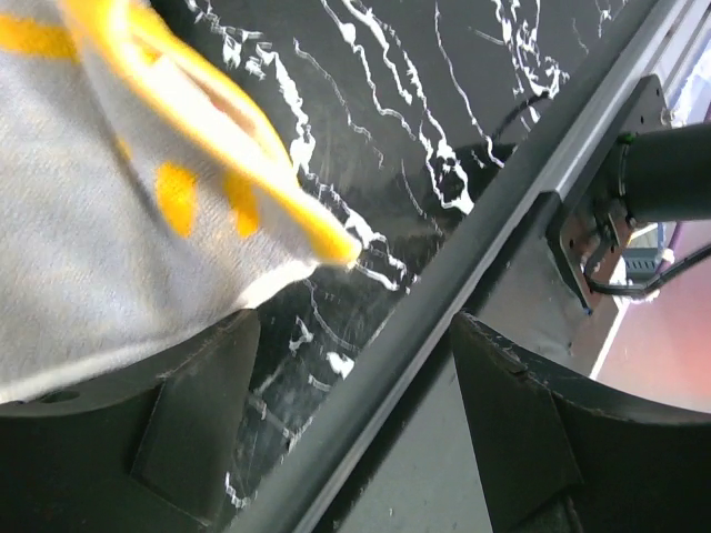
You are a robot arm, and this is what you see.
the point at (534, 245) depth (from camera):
10.2 in.
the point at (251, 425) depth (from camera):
6.1 in.
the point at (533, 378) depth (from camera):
3.5 in.
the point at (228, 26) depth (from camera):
5.8 in.
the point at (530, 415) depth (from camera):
3.3 in.
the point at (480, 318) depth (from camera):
9.0 in.
